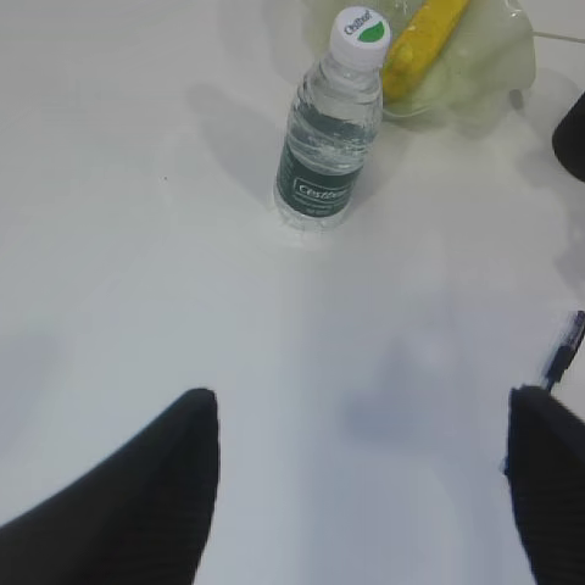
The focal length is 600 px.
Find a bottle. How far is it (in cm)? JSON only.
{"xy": [335, 115], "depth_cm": 35.8}
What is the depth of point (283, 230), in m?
0.46
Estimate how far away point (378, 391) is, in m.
0.42
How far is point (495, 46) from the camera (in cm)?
55.8
